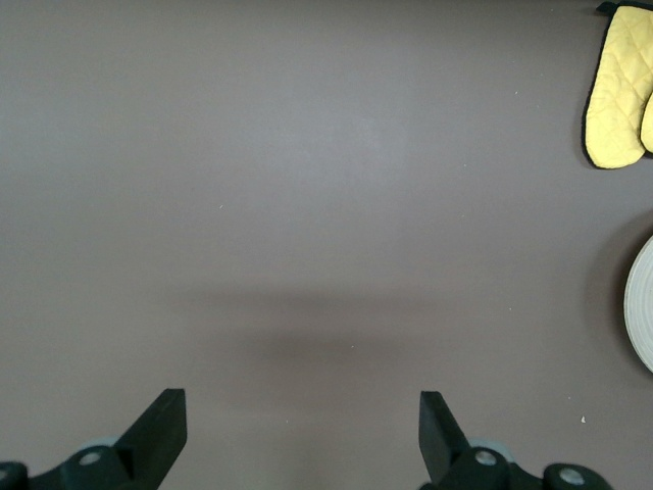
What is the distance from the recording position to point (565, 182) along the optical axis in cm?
59.6

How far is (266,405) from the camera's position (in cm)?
63.5

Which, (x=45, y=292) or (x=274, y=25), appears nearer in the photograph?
(x=274, y=25)

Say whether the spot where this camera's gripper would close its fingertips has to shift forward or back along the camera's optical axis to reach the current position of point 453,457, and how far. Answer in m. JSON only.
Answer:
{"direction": "back", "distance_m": 0.052}

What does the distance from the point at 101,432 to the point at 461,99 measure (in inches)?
30.49

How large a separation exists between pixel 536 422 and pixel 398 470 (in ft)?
0.783

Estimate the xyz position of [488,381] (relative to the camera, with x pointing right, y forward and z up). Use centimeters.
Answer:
(25.5, 63.3, -21.2)

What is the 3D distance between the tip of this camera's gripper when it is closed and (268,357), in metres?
0.481

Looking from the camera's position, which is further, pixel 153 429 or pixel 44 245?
pixel 44 245

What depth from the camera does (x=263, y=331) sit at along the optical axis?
619 millimetres

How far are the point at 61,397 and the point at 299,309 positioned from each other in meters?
0.415

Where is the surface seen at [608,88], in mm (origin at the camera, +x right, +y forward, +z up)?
(409, 574, 236)

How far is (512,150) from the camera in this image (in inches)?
23.28

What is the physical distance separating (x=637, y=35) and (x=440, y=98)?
0.933ft

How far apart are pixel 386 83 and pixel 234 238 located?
32.4 cm

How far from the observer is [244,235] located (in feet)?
1.983

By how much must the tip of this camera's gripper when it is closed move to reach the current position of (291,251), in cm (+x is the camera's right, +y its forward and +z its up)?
(-4.8, 44.1, 5.9)

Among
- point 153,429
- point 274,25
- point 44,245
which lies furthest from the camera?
point 44,245

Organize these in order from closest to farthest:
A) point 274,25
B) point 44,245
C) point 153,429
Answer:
point 153,429 < point 274,25 < point 44,245

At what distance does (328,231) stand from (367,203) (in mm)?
73

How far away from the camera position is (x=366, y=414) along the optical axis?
2.093 ft

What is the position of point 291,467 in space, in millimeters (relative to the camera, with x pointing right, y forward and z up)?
(-63, 648, -359)

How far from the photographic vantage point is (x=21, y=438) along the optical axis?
64.3 centimetres

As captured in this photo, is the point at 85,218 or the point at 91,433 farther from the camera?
the point at 91,433

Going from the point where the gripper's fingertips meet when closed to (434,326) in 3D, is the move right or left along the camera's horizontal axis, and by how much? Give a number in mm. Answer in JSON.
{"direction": "right", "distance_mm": 175}

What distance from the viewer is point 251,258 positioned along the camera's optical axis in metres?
0.607

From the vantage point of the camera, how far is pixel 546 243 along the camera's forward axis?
608 millimetres
